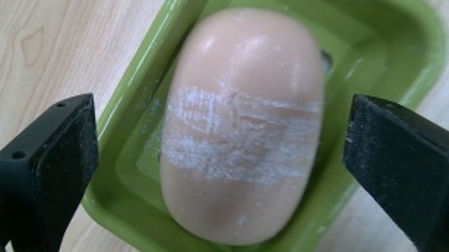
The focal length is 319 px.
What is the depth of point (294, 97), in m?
0.103
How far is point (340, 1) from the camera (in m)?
0.118
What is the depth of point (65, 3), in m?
0.149
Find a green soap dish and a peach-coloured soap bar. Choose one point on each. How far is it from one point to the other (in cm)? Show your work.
Green soap dish: pixel (391, 25), depth ≈ 11.0 cm
Peach-coloured soap bar: pixel (245, 129), depth ≈ 10.6 cm
Offset in the image plane ≈ 6.3 cm
Depth offset = 11.0 − 10.6 = 0.4 cm
Straight-line distance = √(offset in the image plane² + depth offset²) = √(6.3² + 0.4²) = 6.3 cm
